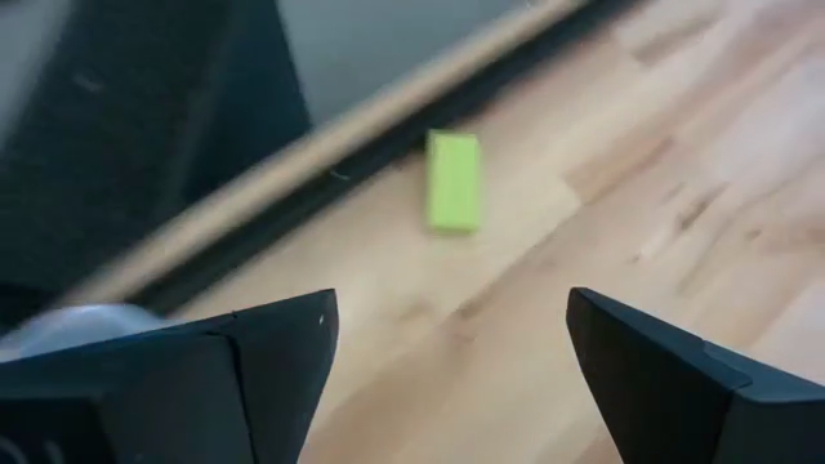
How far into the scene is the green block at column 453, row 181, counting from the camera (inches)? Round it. That's 10 in.
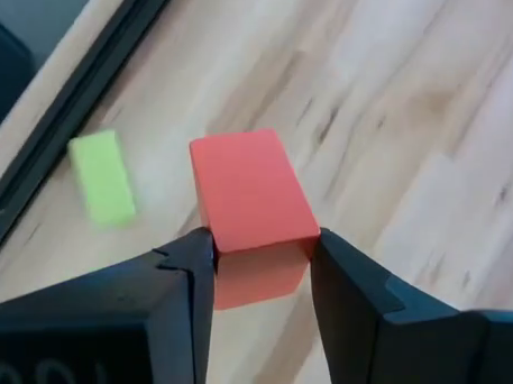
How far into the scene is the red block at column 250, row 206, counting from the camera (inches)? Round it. That's 4 in.
